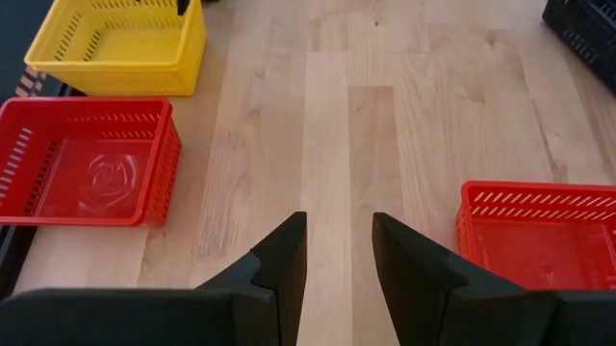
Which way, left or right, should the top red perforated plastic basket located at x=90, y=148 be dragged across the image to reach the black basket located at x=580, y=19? Right
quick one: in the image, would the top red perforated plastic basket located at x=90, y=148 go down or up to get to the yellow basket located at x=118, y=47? Up
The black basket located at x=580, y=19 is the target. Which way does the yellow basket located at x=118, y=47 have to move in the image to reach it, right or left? Right
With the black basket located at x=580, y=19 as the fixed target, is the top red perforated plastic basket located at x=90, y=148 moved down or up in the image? Up
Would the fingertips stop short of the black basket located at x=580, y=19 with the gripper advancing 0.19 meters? Yes
